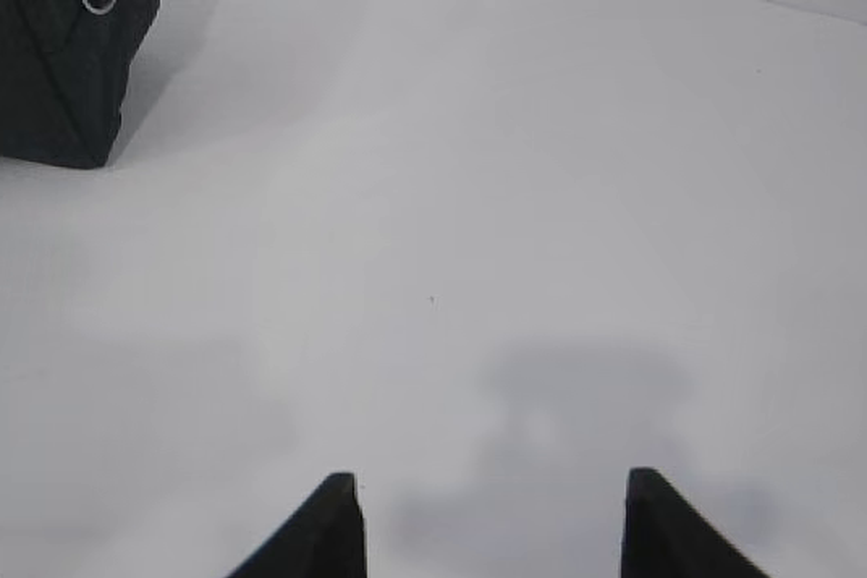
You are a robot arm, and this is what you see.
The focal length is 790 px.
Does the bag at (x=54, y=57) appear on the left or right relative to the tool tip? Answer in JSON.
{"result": "left"}
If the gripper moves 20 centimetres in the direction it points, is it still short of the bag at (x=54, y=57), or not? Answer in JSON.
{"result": true}
